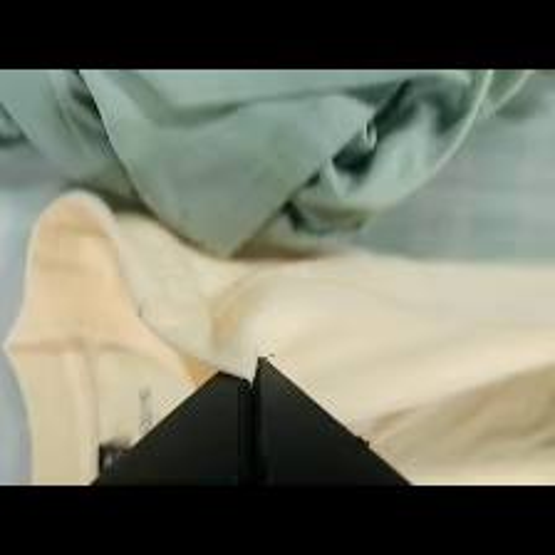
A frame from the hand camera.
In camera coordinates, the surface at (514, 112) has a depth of 14 in.
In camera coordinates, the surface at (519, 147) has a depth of 14 in.
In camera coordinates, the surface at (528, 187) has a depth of 15 in.
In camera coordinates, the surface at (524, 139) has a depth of 15 in.
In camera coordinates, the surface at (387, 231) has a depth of 14 in.
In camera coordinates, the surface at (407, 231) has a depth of 14 in.
